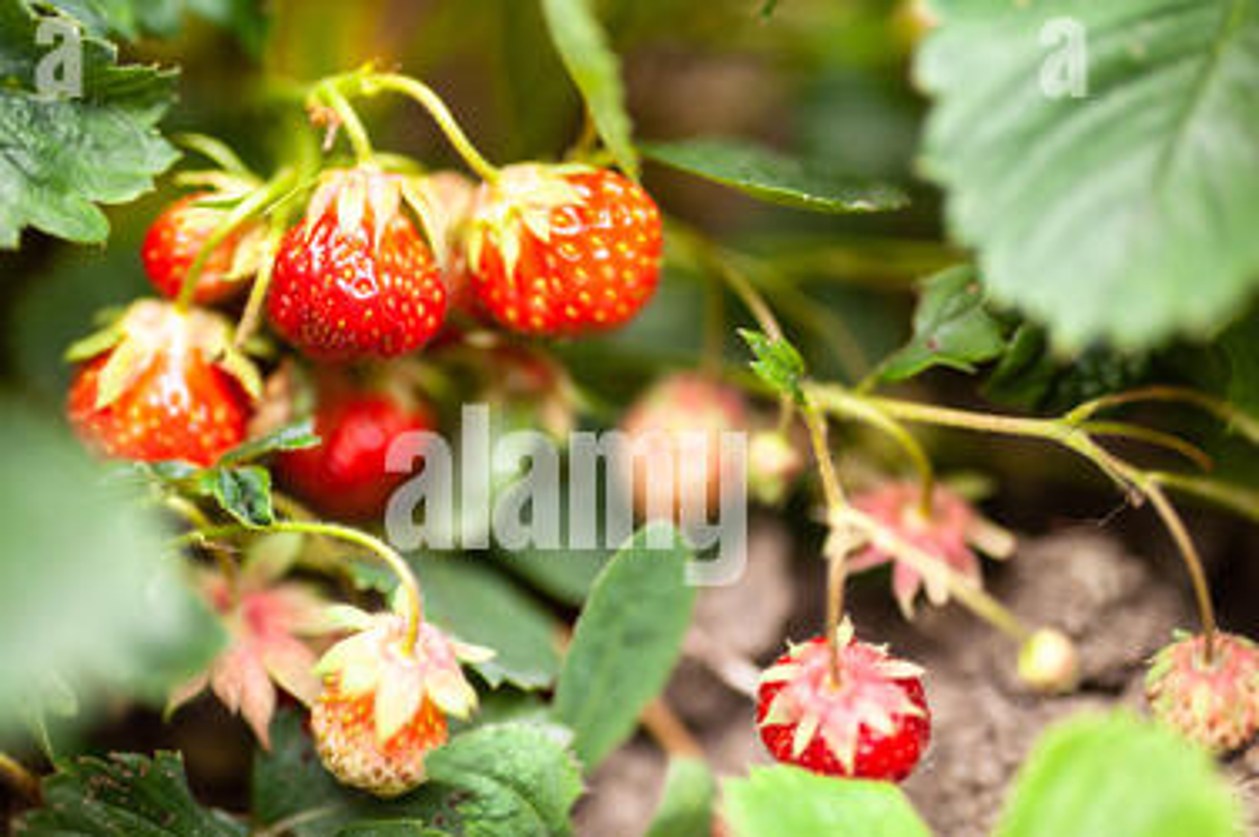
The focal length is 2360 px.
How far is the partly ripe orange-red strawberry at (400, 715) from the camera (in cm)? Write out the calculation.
Endpoints: (428, 620), (348, 786)
Physical span ≈ 2.3 cm
Span in pixels = √((428 - 348)² + (786 - 620)²) = 184 px
Depth = focal length × physical span / span in pixels = 2360 × 2.3 / 184 = 29.5 cm
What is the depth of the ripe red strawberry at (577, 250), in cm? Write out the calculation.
Endpoints: (465, 248), (665, 248)
Physical span ≈ 2.6 cm
Span in pixels = 665 - 465 = 200 px
Depth = focal length × physical span / span in pixels = 2360 × 2.6 / 200 = 30.7 cm
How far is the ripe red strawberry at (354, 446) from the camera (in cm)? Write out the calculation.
Endpoints: (391, 395), (316, 510)
Physical span ≈ 1.9 cm
Span in pixels = √((391 - 316)² + (510 - 395)²) = 137 px
Depth = focal length × physical span / span in pixels = 2360 × 1.9 / 137 = 32.7 cm
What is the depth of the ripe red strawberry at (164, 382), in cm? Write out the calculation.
Endpoints: (70, 383), (261, 382)
Physical span ≈ 2.5 cm
Span in pixels = √((261 - 70)² + (383 - 382)²) = 191 px
Depth = focal length × physical span / span in pixels = 2360 × 2.5 / 191 = 30.9 cm
